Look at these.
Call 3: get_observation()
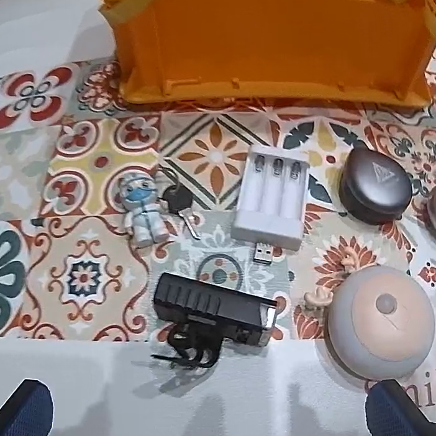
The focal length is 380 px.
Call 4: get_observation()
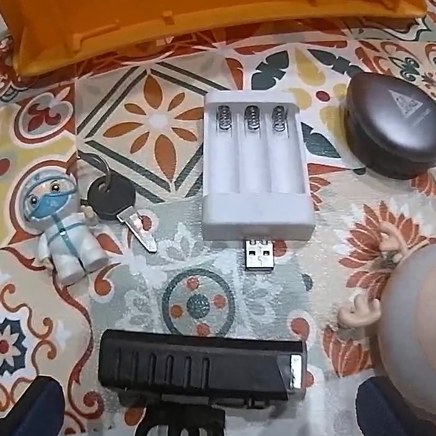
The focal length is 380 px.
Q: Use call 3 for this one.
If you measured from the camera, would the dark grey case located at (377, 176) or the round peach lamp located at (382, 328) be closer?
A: The round peach lamp.
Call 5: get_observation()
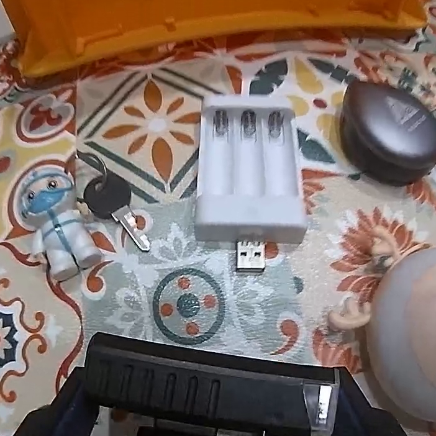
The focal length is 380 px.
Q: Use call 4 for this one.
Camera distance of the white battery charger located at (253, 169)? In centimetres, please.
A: I'd say 16.9 cm.
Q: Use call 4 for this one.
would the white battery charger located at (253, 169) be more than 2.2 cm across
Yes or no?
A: Yes
